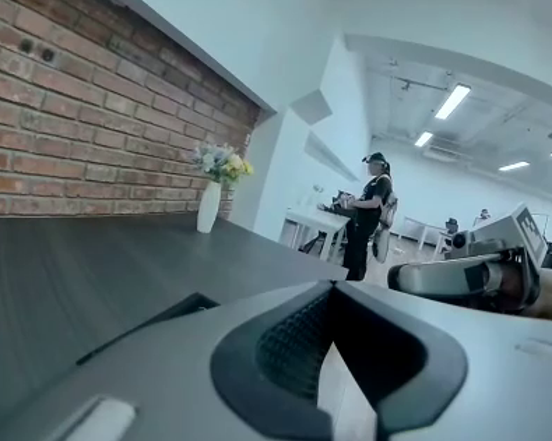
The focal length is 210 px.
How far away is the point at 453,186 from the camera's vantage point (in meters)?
4.146

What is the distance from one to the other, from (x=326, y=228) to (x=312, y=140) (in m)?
0.852

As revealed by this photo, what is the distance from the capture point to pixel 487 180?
12.143ft

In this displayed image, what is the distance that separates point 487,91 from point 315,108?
10.208ft

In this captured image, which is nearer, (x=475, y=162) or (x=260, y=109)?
(x=260, y=109)

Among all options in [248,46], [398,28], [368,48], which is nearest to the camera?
[248,46]

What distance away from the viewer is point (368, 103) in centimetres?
351.9

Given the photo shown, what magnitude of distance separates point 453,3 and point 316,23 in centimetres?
100.0

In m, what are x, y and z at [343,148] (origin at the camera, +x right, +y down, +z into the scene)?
(0.934, -1.024, 2.777)

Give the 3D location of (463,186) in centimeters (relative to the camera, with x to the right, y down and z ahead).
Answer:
(474.9, -73.3, 402.2)

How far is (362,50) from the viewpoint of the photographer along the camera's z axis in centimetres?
114.6

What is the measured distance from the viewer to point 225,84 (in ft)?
3.032

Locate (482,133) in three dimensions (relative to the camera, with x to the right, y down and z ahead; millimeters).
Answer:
(4537, -1835, 2995)

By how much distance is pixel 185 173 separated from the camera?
0.973 meters

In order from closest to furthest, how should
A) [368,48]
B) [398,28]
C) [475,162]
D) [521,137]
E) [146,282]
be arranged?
[146,282] → [398,28] → [368,48] → [521,137] → [475,162]

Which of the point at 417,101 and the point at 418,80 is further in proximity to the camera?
the point at 417,101

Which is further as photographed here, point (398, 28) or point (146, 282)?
point (398, 28)

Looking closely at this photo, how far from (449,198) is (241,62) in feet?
18.865

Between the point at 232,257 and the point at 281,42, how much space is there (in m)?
1.086

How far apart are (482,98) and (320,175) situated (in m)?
3.048

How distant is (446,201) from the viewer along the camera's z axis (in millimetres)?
4290

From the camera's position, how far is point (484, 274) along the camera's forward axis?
11.5 centimetres

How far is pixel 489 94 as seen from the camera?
1.788 m
